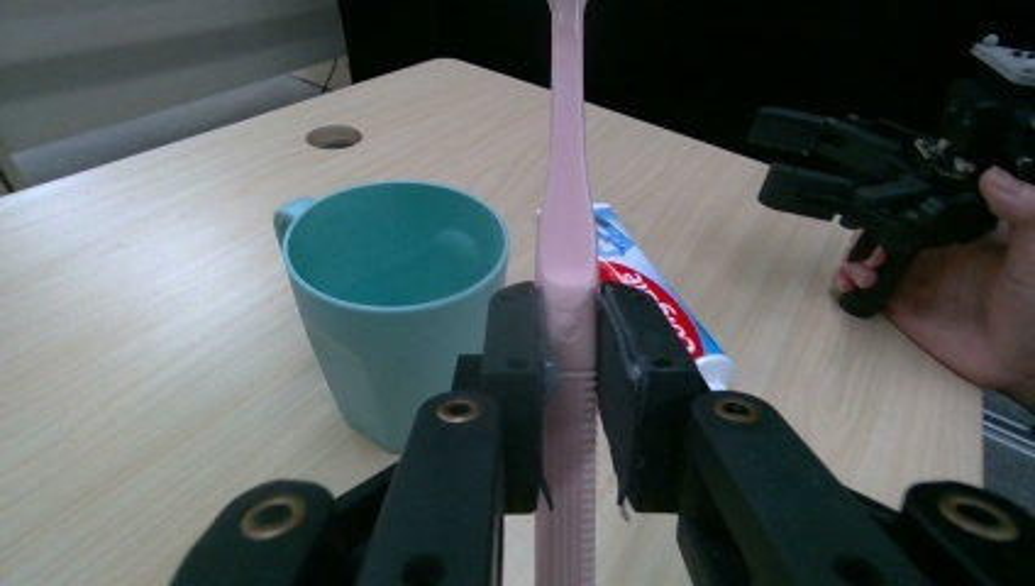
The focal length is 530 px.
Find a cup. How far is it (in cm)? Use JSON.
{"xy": [396, 245], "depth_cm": 25.4}
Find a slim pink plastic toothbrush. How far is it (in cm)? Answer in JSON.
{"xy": [565, 252], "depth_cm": 8.8}
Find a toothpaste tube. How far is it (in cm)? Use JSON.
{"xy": [626, 267], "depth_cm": 32.7}
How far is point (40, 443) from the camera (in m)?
0.236
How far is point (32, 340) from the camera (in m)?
0.278
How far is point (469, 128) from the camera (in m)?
0.522
